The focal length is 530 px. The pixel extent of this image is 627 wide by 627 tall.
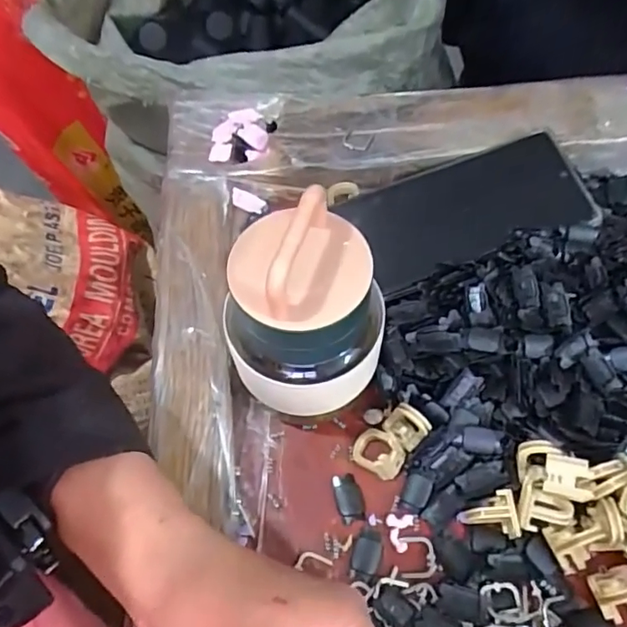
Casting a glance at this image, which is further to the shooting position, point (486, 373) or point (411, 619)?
point (486, 373)

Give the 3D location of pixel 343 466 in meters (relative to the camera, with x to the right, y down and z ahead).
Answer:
(0.016, 0.082, 0.288)

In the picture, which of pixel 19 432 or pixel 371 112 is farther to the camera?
pixel 371 112

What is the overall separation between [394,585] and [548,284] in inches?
6.91

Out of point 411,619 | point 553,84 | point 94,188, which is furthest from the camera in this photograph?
point 94,188

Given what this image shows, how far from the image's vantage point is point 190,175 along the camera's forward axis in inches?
14.44

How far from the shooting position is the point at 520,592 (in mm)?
253

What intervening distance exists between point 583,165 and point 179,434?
30.8 cm

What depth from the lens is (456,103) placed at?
0.360 meters

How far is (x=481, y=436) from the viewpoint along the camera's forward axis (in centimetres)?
27.9

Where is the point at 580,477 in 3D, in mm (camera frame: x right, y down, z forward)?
(129, 79, 258)

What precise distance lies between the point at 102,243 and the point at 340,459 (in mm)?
595

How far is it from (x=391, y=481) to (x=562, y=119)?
262mm

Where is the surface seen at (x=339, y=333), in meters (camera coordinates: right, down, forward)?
(0.011, 0.008, 0.221)

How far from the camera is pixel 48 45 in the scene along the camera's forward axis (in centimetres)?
49.1

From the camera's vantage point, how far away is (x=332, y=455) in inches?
11.42

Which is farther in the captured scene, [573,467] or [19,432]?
[573,467]

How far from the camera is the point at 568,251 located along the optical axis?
301 millimetres

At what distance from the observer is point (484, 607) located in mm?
249

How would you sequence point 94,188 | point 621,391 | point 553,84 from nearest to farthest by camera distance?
point 621,391, point 553,84, point 94,188

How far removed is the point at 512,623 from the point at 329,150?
0.939 feet

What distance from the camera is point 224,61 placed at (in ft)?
1.464

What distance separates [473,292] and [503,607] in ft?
0.510
